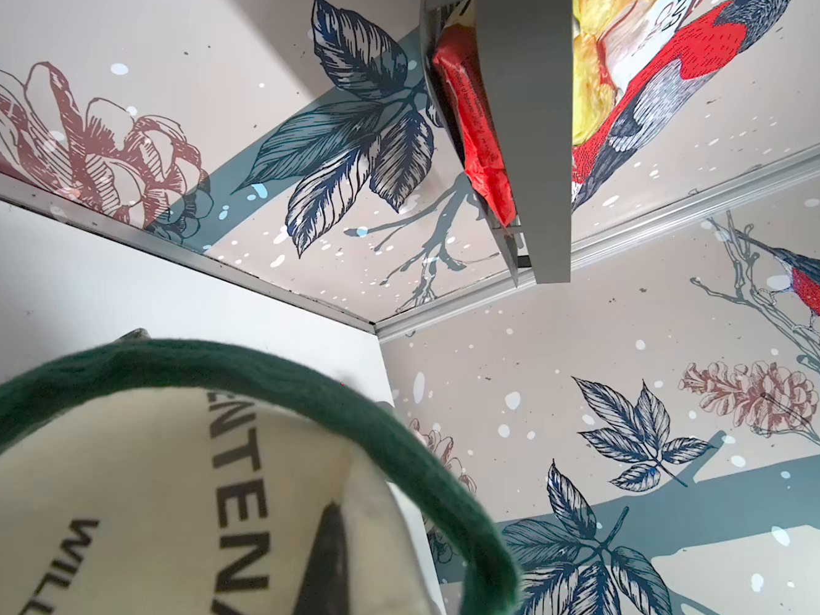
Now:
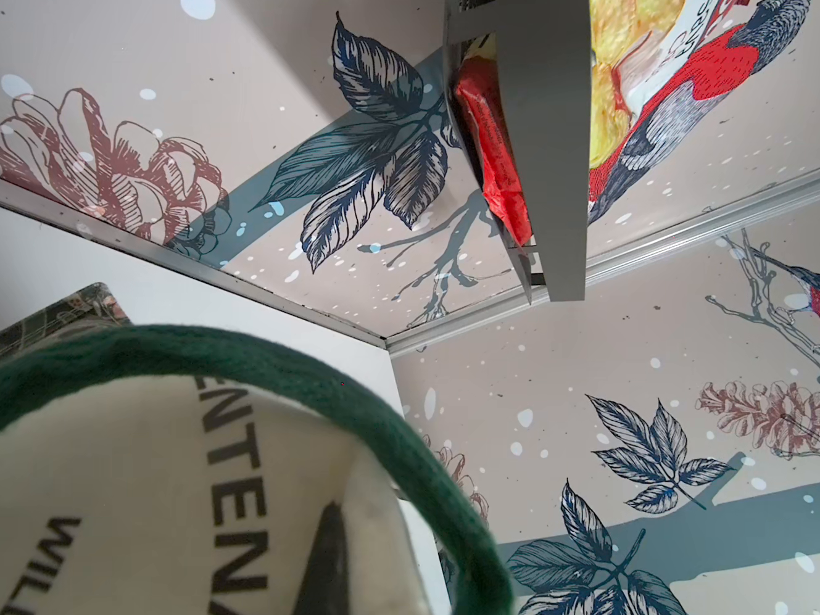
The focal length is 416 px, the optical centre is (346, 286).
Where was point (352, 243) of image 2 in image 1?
[338, 227]
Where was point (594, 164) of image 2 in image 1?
[578, 140]
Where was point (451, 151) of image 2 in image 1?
[437, 131]
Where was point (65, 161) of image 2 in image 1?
[34, 140]
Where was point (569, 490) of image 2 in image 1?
[555, 470]
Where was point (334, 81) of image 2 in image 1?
[315, 57]
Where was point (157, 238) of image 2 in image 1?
[136, 221]
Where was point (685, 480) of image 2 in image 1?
[667, 459]
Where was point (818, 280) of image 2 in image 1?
[800, 261]
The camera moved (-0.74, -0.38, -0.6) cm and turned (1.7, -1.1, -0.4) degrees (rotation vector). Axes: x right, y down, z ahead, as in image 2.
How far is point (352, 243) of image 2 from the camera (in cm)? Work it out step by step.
In image 1: (338, 227)
Lens distortion: small
Corrected for the turn = (338, 227) rotated by (-1.7, 1.1, 0.4) degrees = (346, 240)
Parallax in x = 346 - 352 = -6 px, too small to triangulate
Depth ≈ 60.1 cm
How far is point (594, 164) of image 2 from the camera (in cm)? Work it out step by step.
In image 1: (578, 140)
Lens distortion: small, but non-square pixels can throw off triangulation
Depth ≈ 25.5 cm
